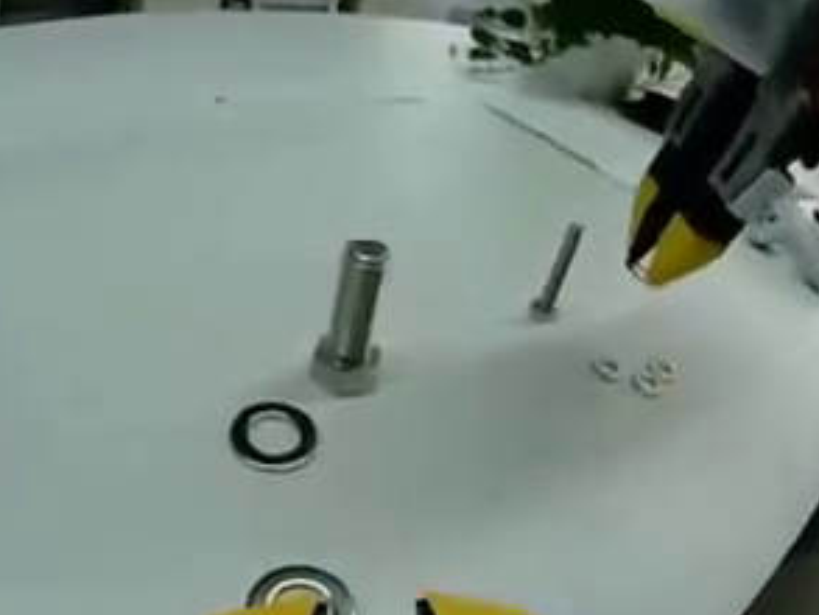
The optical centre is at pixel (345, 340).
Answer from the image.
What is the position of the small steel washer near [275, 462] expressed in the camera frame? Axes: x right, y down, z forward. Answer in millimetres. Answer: (-33, 49, 230)
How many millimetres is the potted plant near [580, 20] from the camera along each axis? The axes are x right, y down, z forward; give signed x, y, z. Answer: (373, -534, 841)
